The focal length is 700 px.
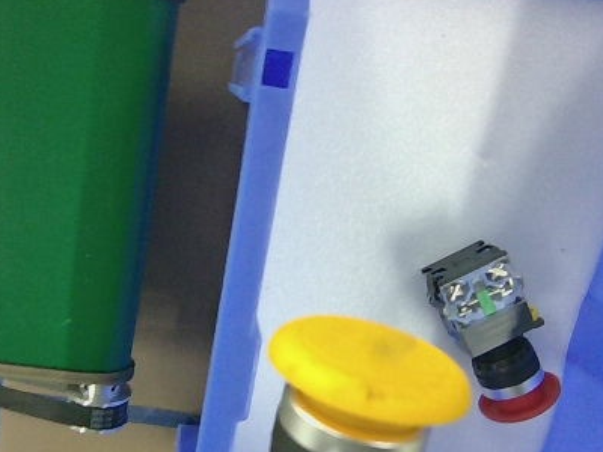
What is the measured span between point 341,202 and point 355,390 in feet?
0.615

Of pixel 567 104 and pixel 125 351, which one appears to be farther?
pixel 567 104

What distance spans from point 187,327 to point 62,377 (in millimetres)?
88

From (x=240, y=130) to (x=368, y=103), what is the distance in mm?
64

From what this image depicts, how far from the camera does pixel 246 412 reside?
0.732 feet

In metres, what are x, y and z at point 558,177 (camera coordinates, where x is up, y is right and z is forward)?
(0.022, 0.119, 0.336)

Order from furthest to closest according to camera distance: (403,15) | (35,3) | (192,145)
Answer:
1. (192,145)
2. (403,15)
3. (35,3)

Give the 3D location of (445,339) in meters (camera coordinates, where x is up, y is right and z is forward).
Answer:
(-0.056, 0.070, 0.344)

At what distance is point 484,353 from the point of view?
12.59 inches

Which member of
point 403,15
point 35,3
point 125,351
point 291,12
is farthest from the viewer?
point 403,15

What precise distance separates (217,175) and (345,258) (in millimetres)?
75

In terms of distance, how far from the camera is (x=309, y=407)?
146 millimetres

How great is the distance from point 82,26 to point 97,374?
136 mm

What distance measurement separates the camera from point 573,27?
323 millimetres

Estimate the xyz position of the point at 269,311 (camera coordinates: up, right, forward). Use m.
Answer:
(-0.040, -0.015, 0.328)

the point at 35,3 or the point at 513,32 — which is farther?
the point at 513,32

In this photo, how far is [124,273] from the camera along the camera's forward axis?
278 millimetres

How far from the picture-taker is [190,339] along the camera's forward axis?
35.8 cm

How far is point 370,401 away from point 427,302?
205mm

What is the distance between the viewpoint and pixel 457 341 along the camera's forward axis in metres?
0.324

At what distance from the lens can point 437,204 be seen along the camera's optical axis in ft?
1.084

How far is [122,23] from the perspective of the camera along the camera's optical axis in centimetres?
25.6

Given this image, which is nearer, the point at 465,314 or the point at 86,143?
the point at 86,143
